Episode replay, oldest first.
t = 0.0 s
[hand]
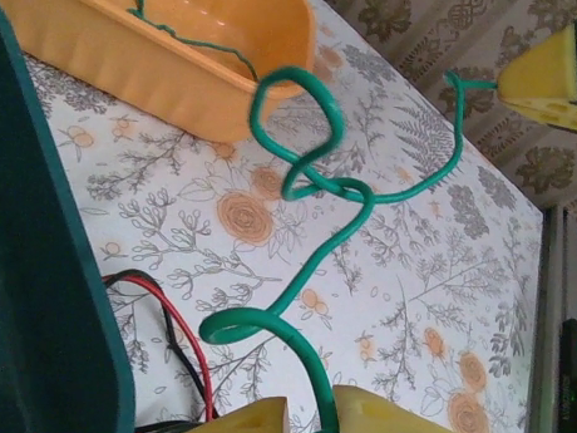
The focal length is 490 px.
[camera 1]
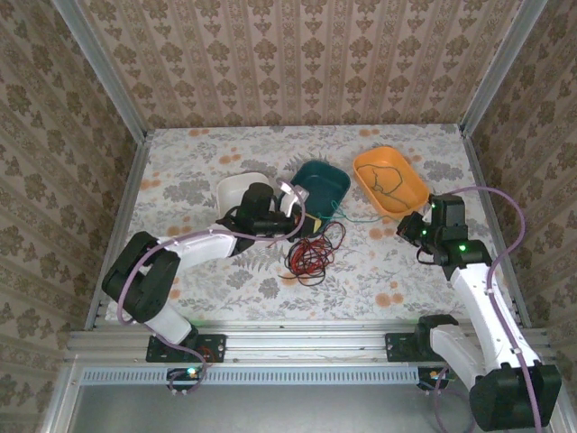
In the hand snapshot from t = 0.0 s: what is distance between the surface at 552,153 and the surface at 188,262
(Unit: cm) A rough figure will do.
Approx. 51 cm.
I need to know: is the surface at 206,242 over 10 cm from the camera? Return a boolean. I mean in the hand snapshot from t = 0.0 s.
True
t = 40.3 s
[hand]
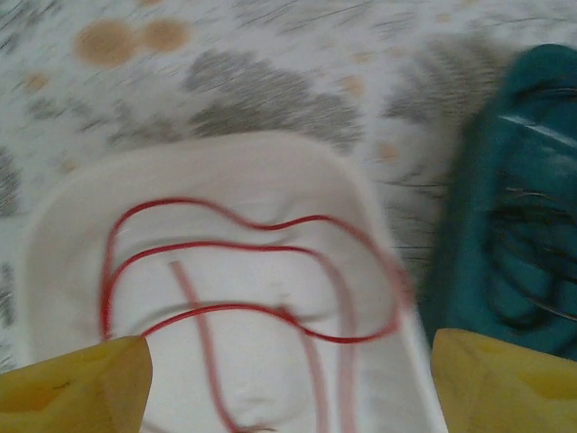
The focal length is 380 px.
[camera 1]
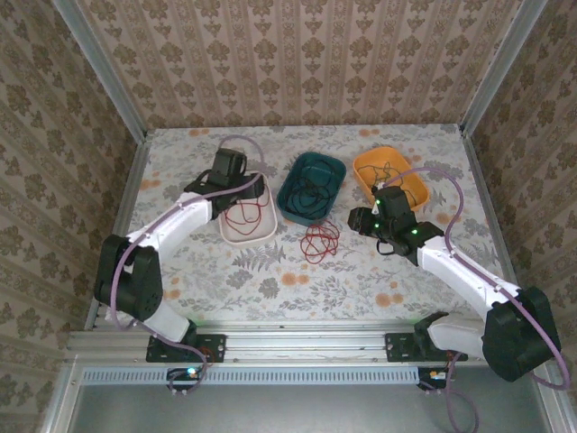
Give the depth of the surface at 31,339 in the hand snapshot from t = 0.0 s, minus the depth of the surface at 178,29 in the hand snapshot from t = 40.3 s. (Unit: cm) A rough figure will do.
-8 cm.
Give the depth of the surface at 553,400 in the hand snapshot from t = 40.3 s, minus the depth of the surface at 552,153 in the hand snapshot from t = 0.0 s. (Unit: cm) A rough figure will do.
-53 cm.
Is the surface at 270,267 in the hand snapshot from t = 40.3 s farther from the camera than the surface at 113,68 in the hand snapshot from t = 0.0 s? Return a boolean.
False
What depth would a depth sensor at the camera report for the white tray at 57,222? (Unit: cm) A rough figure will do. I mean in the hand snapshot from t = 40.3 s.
Approx. 20 cm.
